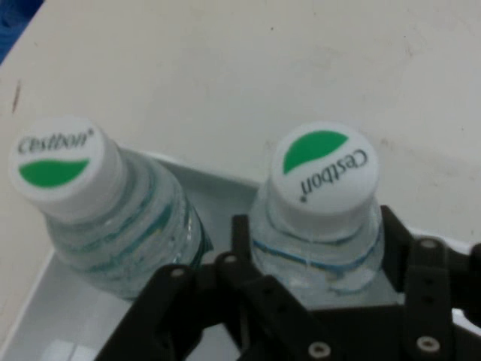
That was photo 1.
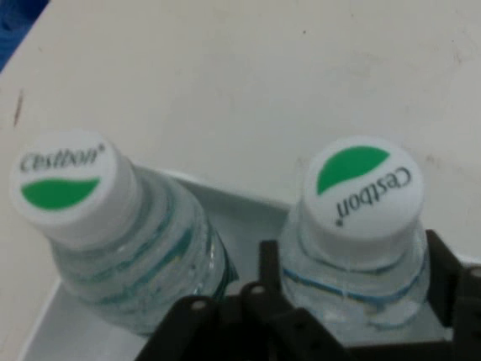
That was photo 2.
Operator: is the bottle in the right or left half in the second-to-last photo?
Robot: Left.
